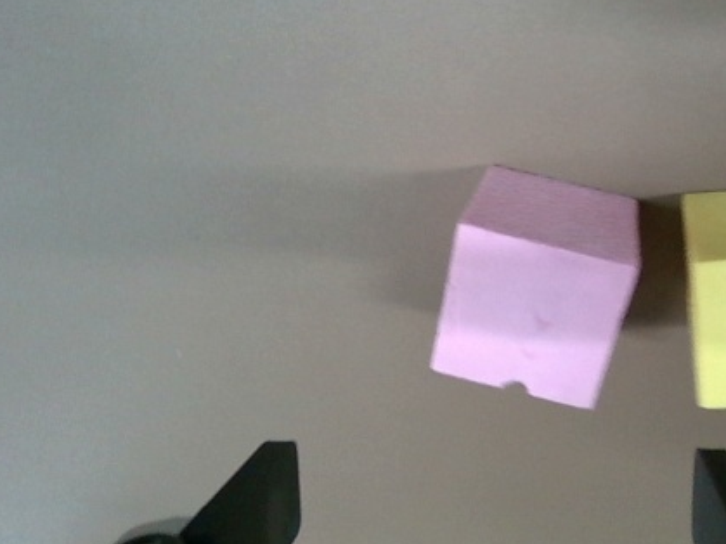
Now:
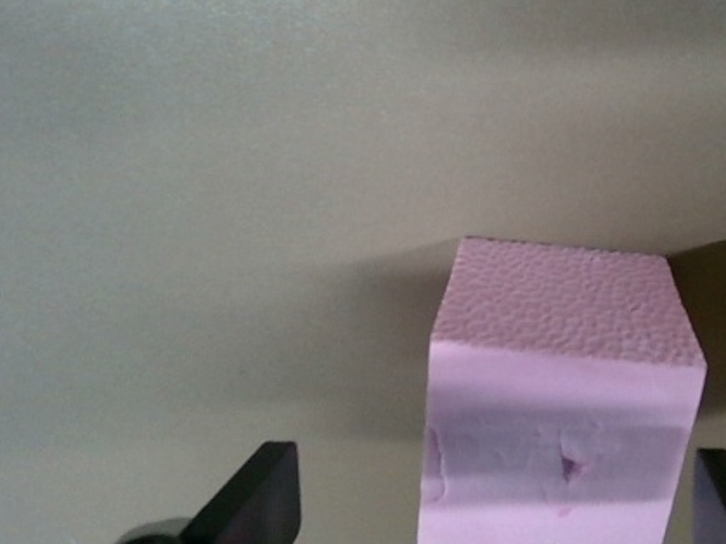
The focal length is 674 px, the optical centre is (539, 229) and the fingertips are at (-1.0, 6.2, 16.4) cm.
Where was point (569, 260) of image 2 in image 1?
[564, 191]
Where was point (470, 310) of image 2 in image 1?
[487, 210]
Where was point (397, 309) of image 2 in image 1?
[437, 209]
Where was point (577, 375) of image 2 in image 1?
[552, 260]
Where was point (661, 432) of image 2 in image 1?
[603, 308]
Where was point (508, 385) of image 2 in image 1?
[505, 261]
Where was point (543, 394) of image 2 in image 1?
[527, 270]
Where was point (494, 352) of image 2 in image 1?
[499, 237]
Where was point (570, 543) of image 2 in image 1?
[534, 380]
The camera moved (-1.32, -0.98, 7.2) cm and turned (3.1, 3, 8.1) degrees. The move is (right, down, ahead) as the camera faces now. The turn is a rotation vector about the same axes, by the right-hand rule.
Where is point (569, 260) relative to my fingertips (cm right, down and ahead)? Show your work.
In image 1: (564, 191)
Lens distortion: small
With the camera's turn undone = (564, 191) rotated by (-3.1, -3, -8.1) degrees = (526, 227)
Parallax in x = 526 - 569 = -43 px
Pixels from centre = 526 - 539 = -13 px
Depth = (focal length * move right - pixels from centre * move ahead) / parallax = (674 * (-1.32) - (-13) * 7.2) / (-43) = (-889.68 - (-93.6)) / (-43) = -796.08 / (-43) = 18.5 cm
Right of the camera = (x - centre x) * depth / focal length = (569 - 539) * 18.5 / 674 = 0.8 cm
Down from the camera = (y - centre y) * depth / focal length = (260 - 229) * 18.5 / 674 = 0.9 cm
From the fingertips = (right, down, depth) - fingertips = (0.8, 0.9, 18.5) - (-1.0, 6.2, 16.4) = (1.8, -5.3, 2.1) cm
Is that point where the fingertips would close? no
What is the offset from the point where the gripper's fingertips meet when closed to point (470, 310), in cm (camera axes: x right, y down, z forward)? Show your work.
In image 1: (487, 210)
Lens distortion: small
With the camera's turn undone = (487, 210) rotated by (-3.1, -3, -8.1) degrees = (452, 256)
Parallax in y = 256 - 310 = -54 px
Pixels from centre = 256 - 229 = 27 px
Depth = (focal length * move down - pixels from centre * move ahead) / parallax = (674 * (-0.98) - 27 * 7.2) / (-54) = (-660.52 - 194.4) / (-54) = -854.92 / (-54) = 15.8 cm
Right of the camera = (x - centre x) * depth / focal length = (470 - 539) * 15.8 / 674 = -1.6 cm
Down from the camera = (y - centre y) * depth / focal length = (310 - 229) * 15.8 / 674 = 1.9 cm
From the fingertips = (right, down, depth) - fingertips = (-1.6, 1.9, 15.8) - (-1.0, 6.2, 16.4) = (-0.6, -4.3, -0.6) cm
Is that point where the fingertips would close? no
